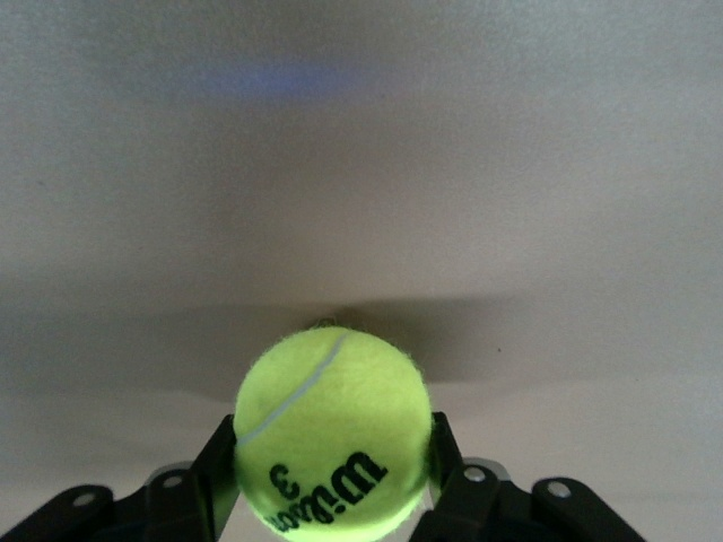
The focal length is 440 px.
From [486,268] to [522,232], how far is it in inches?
0.64

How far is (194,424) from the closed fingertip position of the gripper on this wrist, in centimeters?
6.5

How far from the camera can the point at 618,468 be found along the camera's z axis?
0.666ft

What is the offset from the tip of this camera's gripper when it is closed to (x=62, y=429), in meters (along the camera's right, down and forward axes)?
(-0.119, 0.008, 0.023)

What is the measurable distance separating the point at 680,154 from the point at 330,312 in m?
0.115

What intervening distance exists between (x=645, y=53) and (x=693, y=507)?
0.754 feet

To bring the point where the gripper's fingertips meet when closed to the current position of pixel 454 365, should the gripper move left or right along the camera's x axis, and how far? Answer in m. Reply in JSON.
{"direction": "right", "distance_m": 0.045}

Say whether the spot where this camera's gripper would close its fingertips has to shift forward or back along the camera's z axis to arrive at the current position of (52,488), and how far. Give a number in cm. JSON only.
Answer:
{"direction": "forward", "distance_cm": 4.6}

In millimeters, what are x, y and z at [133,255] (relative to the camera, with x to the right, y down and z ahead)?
(-74, -5, 140)

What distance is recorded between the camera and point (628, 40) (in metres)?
0.106

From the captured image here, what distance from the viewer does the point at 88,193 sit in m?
0.128

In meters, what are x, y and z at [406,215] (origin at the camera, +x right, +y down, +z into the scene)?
(0.013, -0.017, 0.132)

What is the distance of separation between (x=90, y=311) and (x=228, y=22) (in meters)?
0.108

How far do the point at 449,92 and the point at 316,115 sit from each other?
3.5 centimetres

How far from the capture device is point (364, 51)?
0.354ft

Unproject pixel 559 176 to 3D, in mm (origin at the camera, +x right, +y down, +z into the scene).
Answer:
(56, -28, 126)

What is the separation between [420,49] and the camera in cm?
10.8

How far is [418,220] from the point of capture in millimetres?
133

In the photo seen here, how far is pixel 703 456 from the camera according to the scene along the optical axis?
198mm

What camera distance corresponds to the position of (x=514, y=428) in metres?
0.187

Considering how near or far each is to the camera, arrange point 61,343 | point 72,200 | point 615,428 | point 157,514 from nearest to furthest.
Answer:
point 157,514 → point 72,200 → point 61,343 → point 615,428

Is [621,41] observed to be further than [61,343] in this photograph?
No

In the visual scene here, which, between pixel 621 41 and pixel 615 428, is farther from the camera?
pixel 615 428

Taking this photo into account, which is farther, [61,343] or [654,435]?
[654,435]

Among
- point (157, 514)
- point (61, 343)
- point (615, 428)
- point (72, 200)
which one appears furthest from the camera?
point (615, 428)

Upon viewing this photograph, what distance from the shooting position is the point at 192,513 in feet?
0.308

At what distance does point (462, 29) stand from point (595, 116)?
4.3 cm
